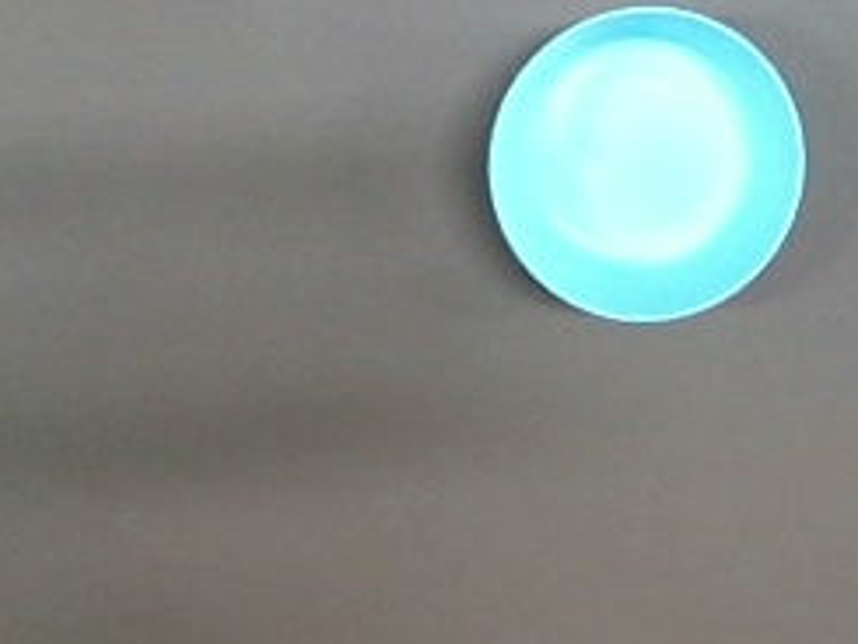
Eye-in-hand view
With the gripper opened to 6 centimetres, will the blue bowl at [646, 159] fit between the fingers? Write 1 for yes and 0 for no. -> 0
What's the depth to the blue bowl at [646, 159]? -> 0.556 metres
